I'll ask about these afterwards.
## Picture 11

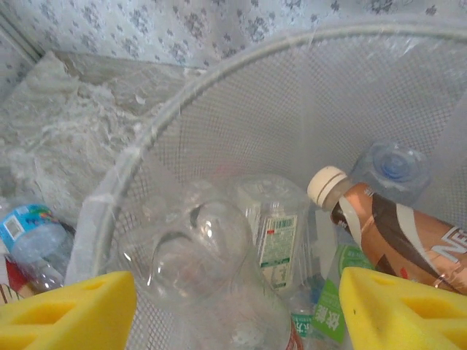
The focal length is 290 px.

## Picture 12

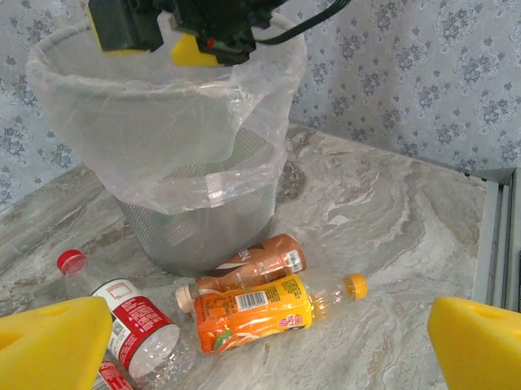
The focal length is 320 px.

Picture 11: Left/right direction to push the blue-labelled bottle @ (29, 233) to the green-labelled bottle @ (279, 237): right.
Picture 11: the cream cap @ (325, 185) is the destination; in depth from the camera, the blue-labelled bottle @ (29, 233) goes closer
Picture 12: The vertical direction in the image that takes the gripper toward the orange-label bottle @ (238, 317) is down.
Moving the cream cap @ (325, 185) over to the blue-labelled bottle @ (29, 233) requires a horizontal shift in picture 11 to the left.
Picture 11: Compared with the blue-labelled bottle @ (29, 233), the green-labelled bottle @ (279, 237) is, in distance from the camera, closer.
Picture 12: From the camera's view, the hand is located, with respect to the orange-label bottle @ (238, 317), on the right.
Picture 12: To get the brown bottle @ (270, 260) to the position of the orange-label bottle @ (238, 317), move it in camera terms 3.5cm to the left, 4.9cm down and 5.4cm back.
